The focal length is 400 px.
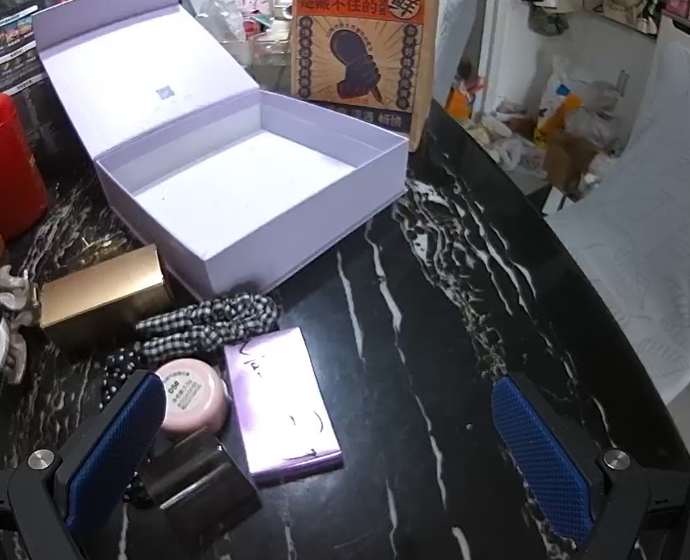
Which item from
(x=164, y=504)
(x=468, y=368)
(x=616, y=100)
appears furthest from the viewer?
(x=616, y=100)

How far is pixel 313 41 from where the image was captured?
1.220 feet

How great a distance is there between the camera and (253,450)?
19.1 centimetres

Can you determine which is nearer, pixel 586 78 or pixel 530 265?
pixel 530 265

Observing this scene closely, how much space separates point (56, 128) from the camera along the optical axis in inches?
15.25

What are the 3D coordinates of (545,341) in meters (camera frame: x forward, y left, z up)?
(0.258, -0.144, -0.045)

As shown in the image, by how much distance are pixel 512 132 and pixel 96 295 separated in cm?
218.9

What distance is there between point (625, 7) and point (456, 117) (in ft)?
4.356

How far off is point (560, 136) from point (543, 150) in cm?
14.4

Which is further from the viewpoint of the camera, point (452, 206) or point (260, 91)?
point (260, 91)

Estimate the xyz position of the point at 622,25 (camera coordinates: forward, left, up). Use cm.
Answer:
(139.8, -150.9, 131.6)

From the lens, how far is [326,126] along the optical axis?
399 millimetres

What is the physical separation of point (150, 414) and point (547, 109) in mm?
2212

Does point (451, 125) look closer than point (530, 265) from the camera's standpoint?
No

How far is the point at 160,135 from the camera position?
1.204 feet

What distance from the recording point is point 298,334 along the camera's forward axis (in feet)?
0.800

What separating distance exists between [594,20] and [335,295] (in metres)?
2.421

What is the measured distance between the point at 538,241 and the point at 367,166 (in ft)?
0.563

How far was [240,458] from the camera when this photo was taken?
0.664 feet

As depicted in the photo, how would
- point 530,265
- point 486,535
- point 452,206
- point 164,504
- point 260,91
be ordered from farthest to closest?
point 260,91
point 452,206
point 530,265
point 486,535
point 164,504

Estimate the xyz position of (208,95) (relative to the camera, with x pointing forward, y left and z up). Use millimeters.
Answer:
(401, 156, 211)

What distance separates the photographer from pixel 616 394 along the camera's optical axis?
223mm

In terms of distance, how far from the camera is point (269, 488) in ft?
0.626
